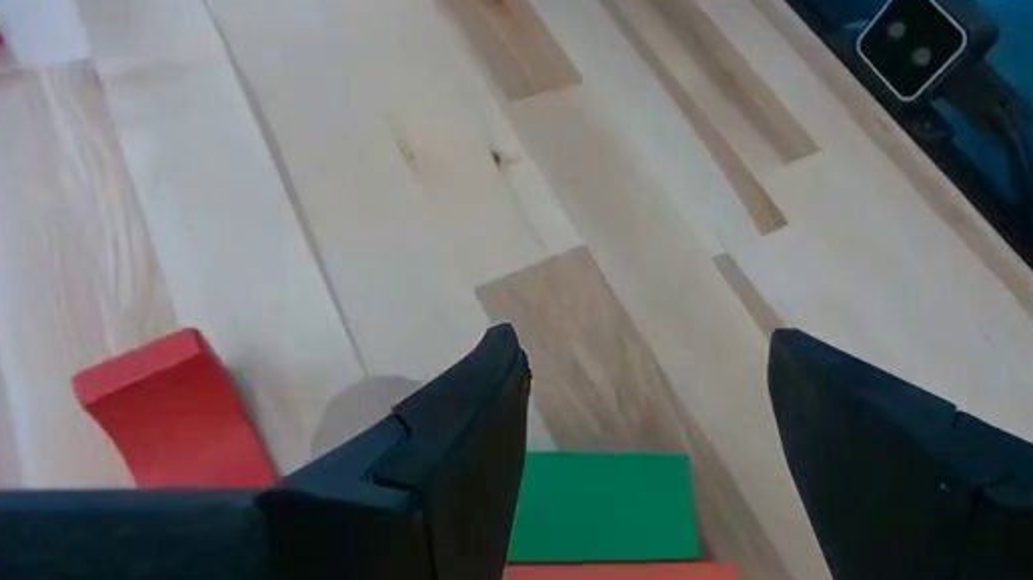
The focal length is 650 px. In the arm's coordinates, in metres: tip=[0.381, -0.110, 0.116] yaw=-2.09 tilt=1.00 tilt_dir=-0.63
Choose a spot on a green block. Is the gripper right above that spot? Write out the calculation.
Green block: pixel (603, 505)
Going straight down, the gripper lands at: (574, 510)
Gap right in the picture ≈ 0.008 m
Gap up in the picture ≈ 0.002 m
Picture right, in the arm's axes = (cos(yaw), sin(yaw)) = (cos(-2.09), sin(-2.09)) = (-0.496, -0.868)
Picture up, in the arm's axes = (-sin(yaw), cos(yaw)) = (0.868, -0.496)
Move = gap right * picture right + gap up * picture up = 0.008 * (-0.496, -0.868) + 0.002 * (0.868, -0.496) = (-0.002, -0.008) m
New position = tip + move = (0.381, -0.110) + (-0.002, -0.008) = (0.379, -0.118) m
Length of the move = sqrt((-0.002)^2 + (-0.008)^2) = 0.008 m
Lined up (within 0.02 m)? 0.008 < 0.02, so yes
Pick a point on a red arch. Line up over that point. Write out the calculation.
Red arch: pixel (171, 415)
Going straight down, the gripper lands at: (574, 510)
Gap right in the picture ≈ -0.109 m
Gap up in the picture ≈ 0.017 m
Picture right, in the arm's axes = (cos(yaw), sin(yaw)) = (cos(-2.09), sin(-2.09)) = (-0.496, -0.868)
Picture up, in the arm's axes = (-sin(yaw), cos(yaw)) = (0.868, -0.496)
Move = gap right * picture right + gap up * picture up = -0.109 * (-0.496, -0.868) + 0.017 * (0.868, -0.496) = (0.069, 0.086) m
New position = tip + move = (0.381, -0.110) + (0.069, 0.086) = (0.450, -0.024) m
Length of the move = sqrt(0.069^2 + 0.086^2) = 0.110 m
Lined up before the move (within 0.02 m)? 0.110 >= 0.02, so no
